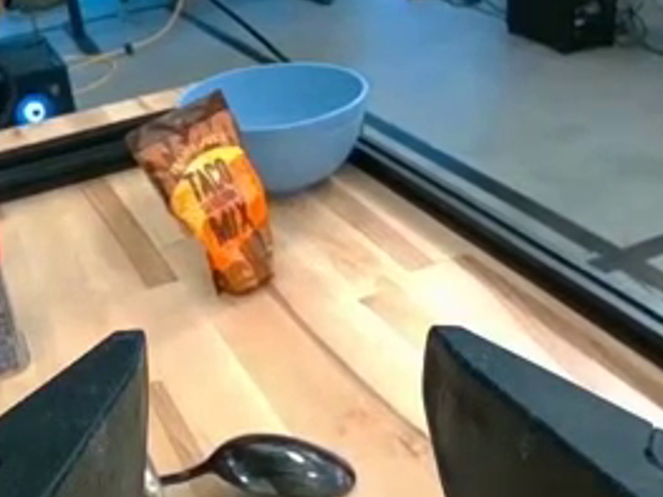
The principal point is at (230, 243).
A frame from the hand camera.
### Relative to the camera, what is the 3D location of the small orange-brown packet? Give three values in cm along the axes x right, y down, z forward.
(-2.3, -5.1, 51.0)

